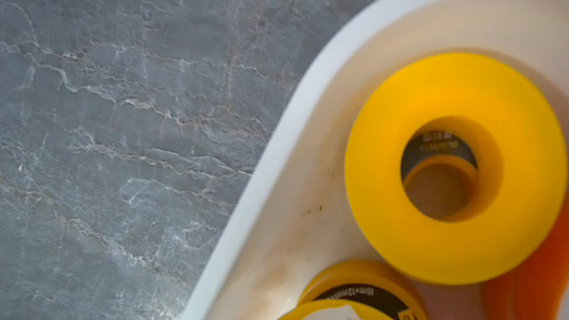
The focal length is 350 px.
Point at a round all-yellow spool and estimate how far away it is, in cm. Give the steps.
Location: (455, 117)
Endpoints: (370, 242), (542, 94)
Size in pixels = √((542 − 370)² + (242 − 94)²) = 227 px
True size ≈ 5.7 cm
Depth = focal length × true size ÷ size in pixels = 350 × 5.7 ÷ 227 = 8.8 cm
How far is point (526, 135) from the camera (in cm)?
9.1
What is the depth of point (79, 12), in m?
0.157
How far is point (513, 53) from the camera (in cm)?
8.7
